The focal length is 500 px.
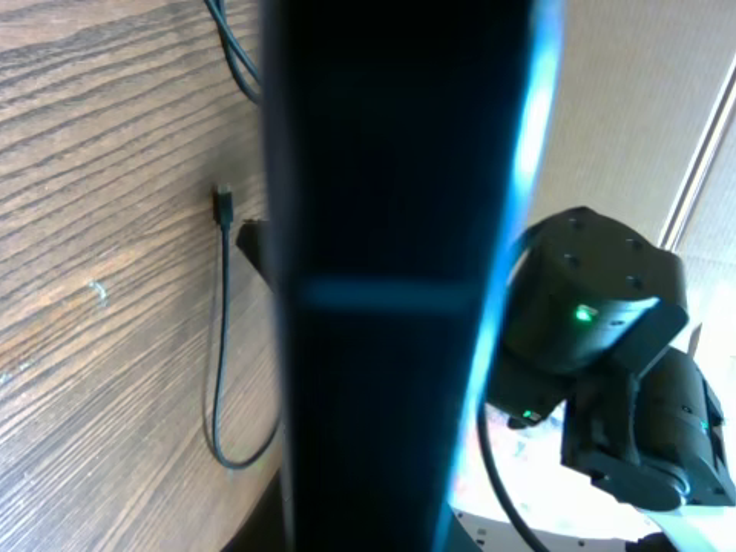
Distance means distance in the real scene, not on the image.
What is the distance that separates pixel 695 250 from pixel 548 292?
2.567 feet

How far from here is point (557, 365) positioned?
258mm

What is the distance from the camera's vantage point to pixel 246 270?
38.5cm

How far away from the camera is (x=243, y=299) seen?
1.277 feet

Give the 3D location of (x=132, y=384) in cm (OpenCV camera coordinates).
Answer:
(-13.8, 6.3, 28.1)

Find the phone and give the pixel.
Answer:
(393, 276)

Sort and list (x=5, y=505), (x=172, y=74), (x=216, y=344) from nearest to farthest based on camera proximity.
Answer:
(x=5, y=505) < (x=172, y=74) < (x=216, y=344)

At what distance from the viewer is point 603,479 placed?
27.0 centimetres

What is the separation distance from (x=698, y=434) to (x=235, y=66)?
33.4cm

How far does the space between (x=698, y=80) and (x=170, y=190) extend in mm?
804

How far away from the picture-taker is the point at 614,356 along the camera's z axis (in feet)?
0.834

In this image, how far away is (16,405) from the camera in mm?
207

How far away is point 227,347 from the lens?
38.1 centimetres

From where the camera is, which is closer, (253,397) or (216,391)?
(216,391)

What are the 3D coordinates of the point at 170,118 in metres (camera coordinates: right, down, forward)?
(-0.107, -0.085, 0.263)

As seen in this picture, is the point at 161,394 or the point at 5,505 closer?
the point at 5,505

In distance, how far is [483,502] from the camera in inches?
20.15

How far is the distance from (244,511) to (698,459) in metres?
0.400
